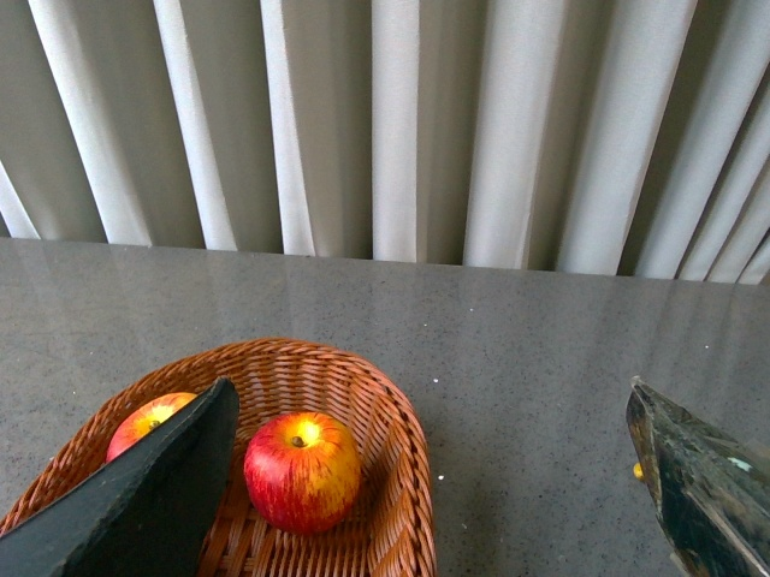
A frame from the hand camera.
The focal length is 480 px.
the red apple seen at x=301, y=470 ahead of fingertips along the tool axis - 115 millimetres.
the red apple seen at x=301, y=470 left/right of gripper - Left.
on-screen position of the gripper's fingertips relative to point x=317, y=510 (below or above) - Above.
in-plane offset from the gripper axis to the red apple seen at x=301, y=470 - Left: 58 millimetres, down: 161 millimetres.
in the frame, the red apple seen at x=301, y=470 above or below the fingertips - Below.
